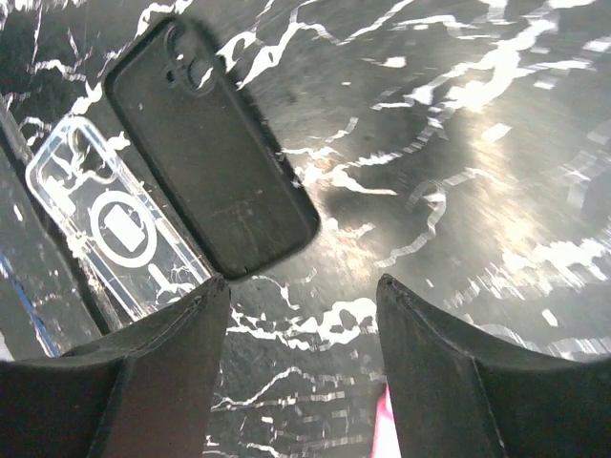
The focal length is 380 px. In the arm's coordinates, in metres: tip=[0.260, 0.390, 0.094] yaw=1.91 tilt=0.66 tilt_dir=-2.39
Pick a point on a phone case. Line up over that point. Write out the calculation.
Phone case: pixel (113, 224)
Going straight down, the gripper lands at: (341, 234)
Error right in the picture ≈ -0.165 m
Error up in the picture ≈ -0.009 m, after correcting for the viewing angle (in raw pixels, the point is above the landing spot)
Picture right, in the arm's axes = (cos(yaw), sin(yaw)) = (cos(1.91), sin(1.91)) = (-0.333, 0.943)
Picture up, in the arm's axes = (-sin(yaw), cos(yaw)) = (-0.943, -0.333)
Move = error right × picture right + error up × picture up = -0.165 × (-0.333, 0.943) + (-0.009) × (-0.943, -0.333) = (0.063, -0.153) m
New position = tip + move = (0.260, 0.390) + (0.063, -0.153) = (0.323, 0.237) m
Distance to move = √(0.063² + (-0.153)²) = 0.165 m
Already lined up (within 0.02 m)? 0.165 ≥ 0.02, so no
